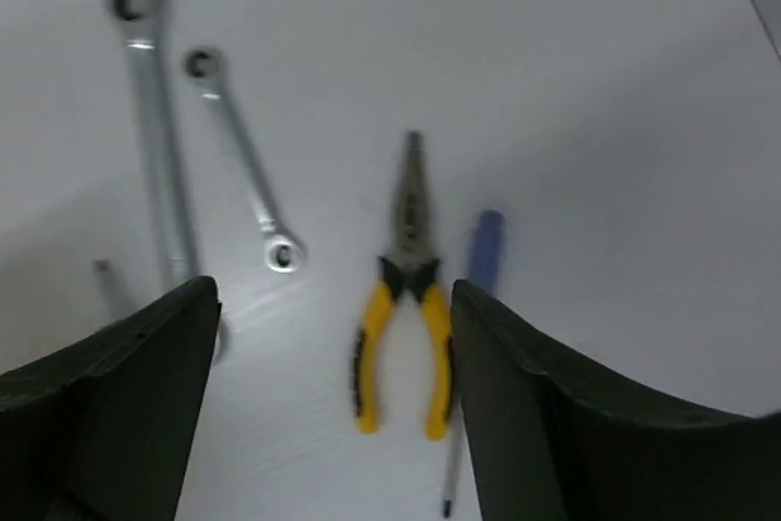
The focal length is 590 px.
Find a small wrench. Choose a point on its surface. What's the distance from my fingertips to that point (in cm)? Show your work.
Where the fingertips would meet: pixel (331, 293), depth ≈ 14.9 cm
Small wrench: pixel (202, 63), depth ≈ 35.7 cm
Ahead = object depth - fingertip depth = 35.7 - 14.9 = 20.8 cm
Right of the fingertips ≈ -8.7 cm
Down from the fingertips ≈ -11.2 cm
Distance = sqrt(ahead^2 + right^2 + down^2) = sqrt(20.8^2 + (-8.7)^2 + (-11.2)^2) = 25.2 cm
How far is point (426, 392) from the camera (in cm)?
33.6
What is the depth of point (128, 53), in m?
0.364
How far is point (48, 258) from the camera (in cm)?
36.5
